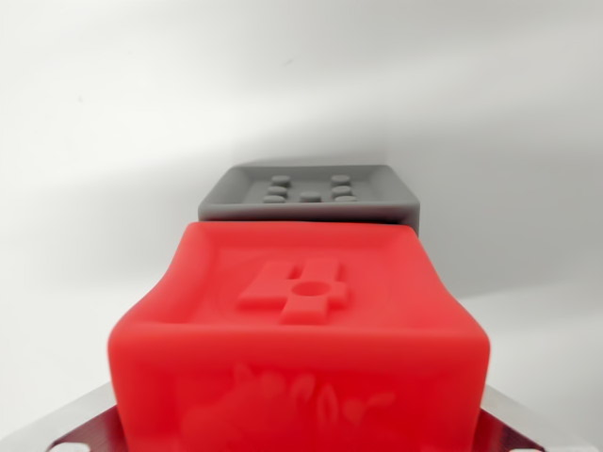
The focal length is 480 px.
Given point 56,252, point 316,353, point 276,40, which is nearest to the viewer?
point 316,353

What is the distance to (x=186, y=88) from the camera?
158mm

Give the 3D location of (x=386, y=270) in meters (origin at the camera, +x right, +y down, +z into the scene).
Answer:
(0.015, 0.008, 0.093)

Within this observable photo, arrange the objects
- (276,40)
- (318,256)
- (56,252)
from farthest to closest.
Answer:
(56,252) > (276,40) > (318,256)

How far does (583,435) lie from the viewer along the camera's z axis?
19.7 centimetres

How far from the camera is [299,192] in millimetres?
138

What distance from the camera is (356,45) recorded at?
15.4cm

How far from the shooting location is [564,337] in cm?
18.4

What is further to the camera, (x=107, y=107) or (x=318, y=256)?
(x=107, y=107)

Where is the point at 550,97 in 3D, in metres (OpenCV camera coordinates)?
(0.079, -0.043, 0.158)

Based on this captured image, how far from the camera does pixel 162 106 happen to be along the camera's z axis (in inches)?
6.29

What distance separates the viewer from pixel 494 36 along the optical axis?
15.2 centimetres

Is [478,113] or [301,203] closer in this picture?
[301,203]

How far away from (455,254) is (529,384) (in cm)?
6.4

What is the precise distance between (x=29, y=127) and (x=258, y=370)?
5.44 inches

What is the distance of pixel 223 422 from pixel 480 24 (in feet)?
0.457

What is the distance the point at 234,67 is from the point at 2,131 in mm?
82

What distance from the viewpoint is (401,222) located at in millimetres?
115

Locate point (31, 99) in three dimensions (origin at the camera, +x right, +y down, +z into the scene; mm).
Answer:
(-92, -43, 159)

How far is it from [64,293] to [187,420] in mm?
129

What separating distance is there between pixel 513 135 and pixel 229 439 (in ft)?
0.442

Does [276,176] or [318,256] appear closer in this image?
[318,256]

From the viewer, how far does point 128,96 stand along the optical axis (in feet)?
0.521
